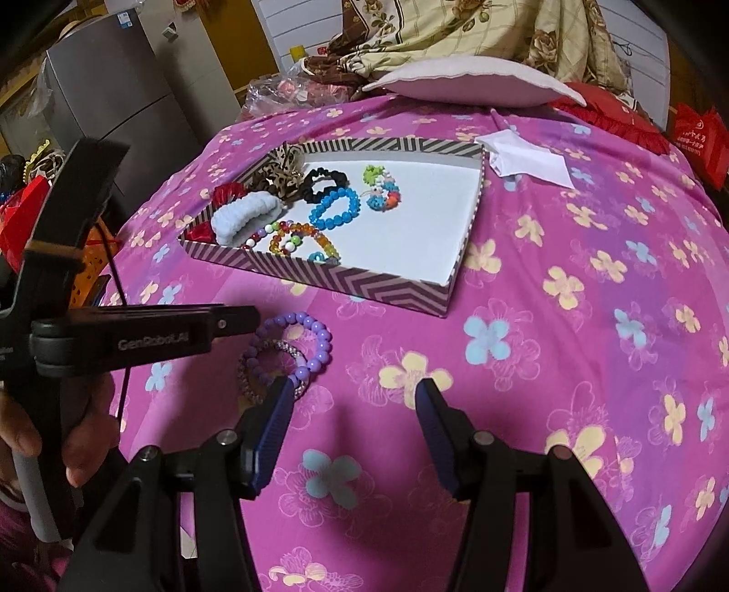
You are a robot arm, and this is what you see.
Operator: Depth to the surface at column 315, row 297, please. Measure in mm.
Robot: Looks like 235 millimeters.
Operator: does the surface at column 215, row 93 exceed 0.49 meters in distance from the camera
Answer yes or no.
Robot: yes
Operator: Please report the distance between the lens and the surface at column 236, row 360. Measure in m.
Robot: Depth: 0.218 meters.
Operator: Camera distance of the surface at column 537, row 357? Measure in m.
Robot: Its depth is about 0.155 meters.
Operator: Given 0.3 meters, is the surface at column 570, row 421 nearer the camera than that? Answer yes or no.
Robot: yes
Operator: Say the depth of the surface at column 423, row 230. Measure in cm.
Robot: It's about 24.8 centimeters away.
